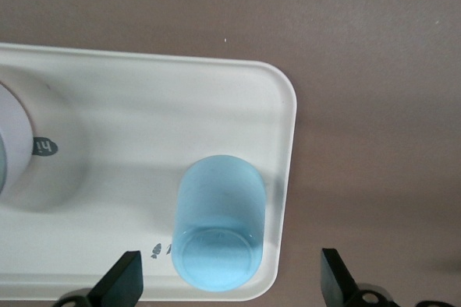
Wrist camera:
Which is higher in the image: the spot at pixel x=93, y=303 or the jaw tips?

the jaw tips

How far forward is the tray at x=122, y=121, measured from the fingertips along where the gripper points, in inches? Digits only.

3.1

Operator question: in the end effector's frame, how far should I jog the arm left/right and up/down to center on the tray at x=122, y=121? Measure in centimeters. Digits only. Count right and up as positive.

-9.2, 7.1

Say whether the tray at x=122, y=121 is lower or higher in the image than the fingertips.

higher

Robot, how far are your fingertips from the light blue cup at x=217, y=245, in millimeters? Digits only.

12

